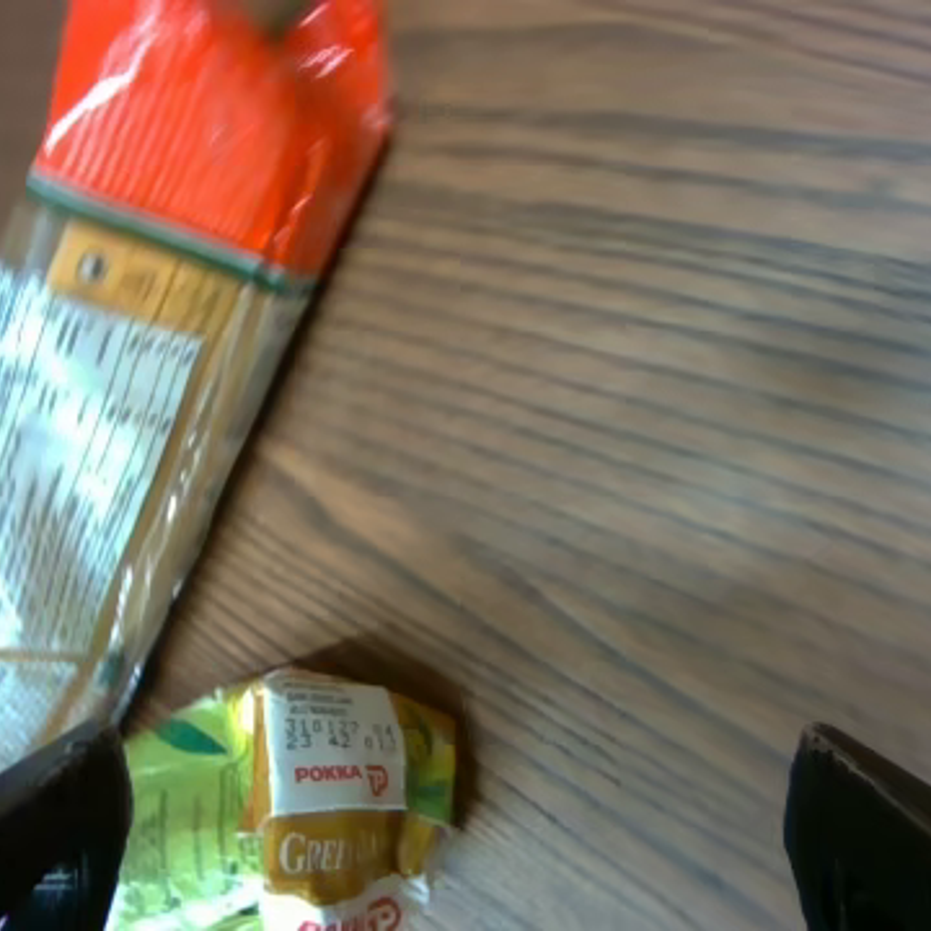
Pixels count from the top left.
what's the in-plane offset to the packet at (221, 120) from the tool tip's line
Give it in centimetres. Answer in JSON. Positive means right and up.
Answer: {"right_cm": -4.6, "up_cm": 6.4}
Give the along-axis distance from the fingertip plane to the packet at (221, 120). Give it in centimetres. Answer in JSON.
Answer: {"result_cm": 10.3}
